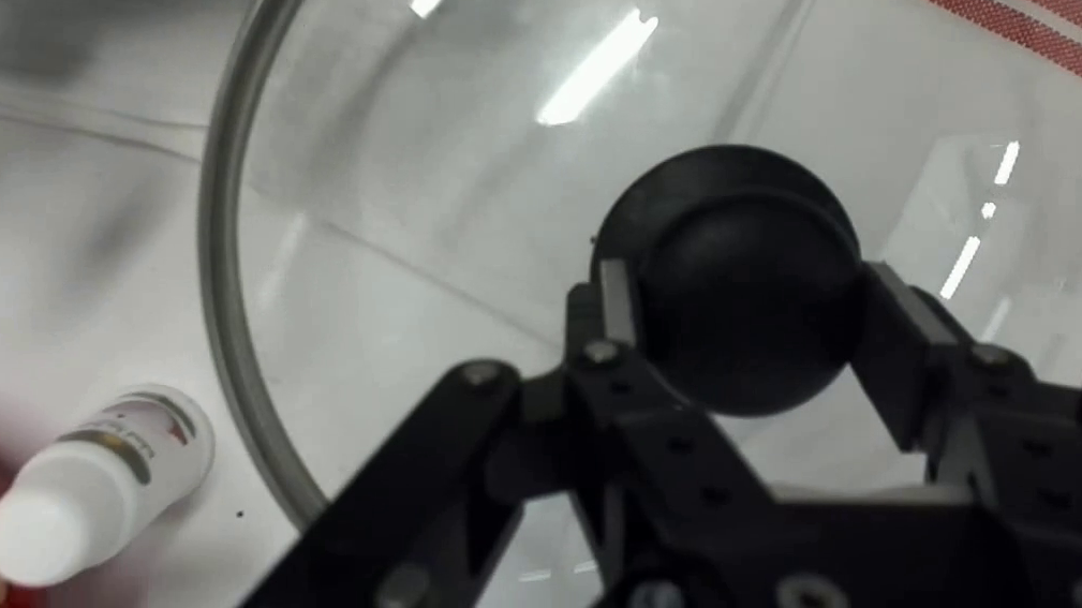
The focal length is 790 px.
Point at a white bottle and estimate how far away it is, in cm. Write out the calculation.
Location: (107, 478)
Edges: (58, 438), (134, 539)
Apparent size = √((134 − 58)² + (539 − 438)²) = 126 px
True size ≈ 3.9 cm
Distance = focal length × true size ÷ apparent size = 790 × 3.9 ÷ 126 = 24.5 cm
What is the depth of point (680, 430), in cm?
9.9
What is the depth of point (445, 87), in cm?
27.3
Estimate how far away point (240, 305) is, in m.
0.202
